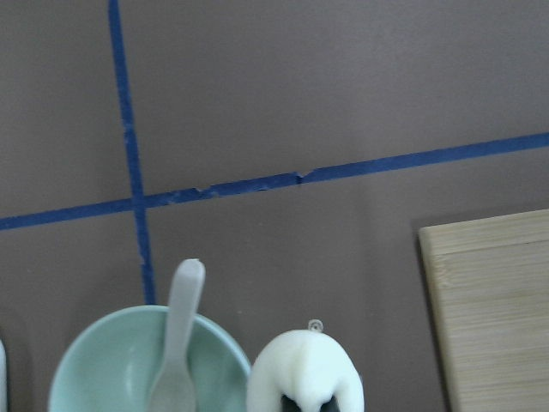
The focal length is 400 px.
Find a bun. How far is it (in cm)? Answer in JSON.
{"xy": [304, 369], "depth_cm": 20.8}
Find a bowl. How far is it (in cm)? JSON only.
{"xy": [95, 369], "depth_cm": 26.8}
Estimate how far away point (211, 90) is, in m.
0.314
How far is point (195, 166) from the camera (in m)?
0.311
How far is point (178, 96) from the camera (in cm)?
31.6
